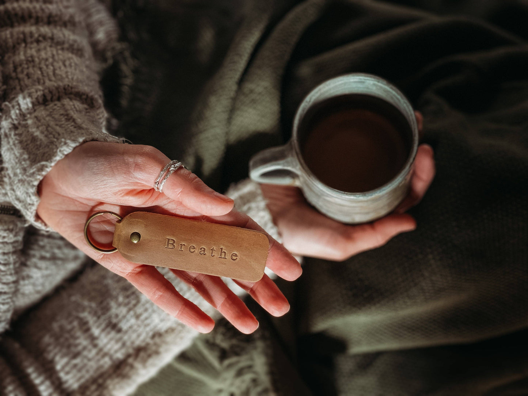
breadth of the glazed stoneware mug at x=312, y=185 - 9.6 cm
the tan leather keychain depth estimate - 31.1 cm
the stacked silver ring at x=169, y=171 actual length - 2.2 cm
the brass key ring at x=86, y=231 - width - 2.5 cm
the tan leather keychain - width - 3.0 cm
depth at the stacked silver ring at x=169, y=171 - 30.4 cm
depth of the glazed stoneware mug at x=312, y=185 - 33.6 cm
